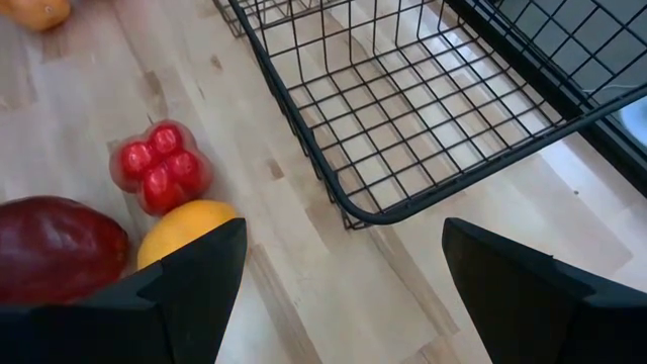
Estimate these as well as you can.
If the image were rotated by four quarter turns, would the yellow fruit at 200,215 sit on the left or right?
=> left
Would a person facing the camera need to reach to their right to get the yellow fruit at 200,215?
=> yes
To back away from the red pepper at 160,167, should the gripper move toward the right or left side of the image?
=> right
